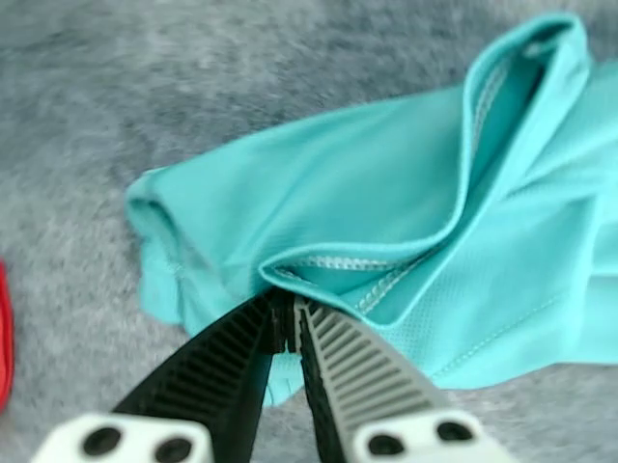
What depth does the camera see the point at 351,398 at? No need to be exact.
83 mm

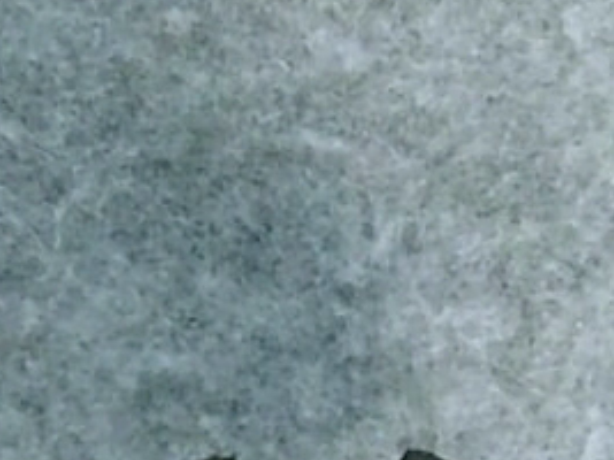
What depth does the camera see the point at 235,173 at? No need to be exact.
147 mm

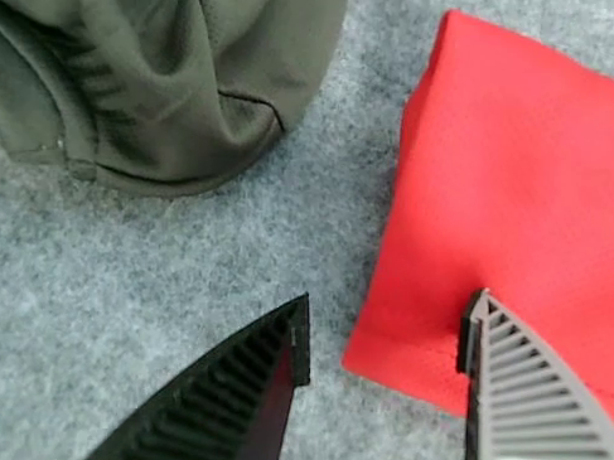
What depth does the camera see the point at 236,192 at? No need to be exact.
146 mm

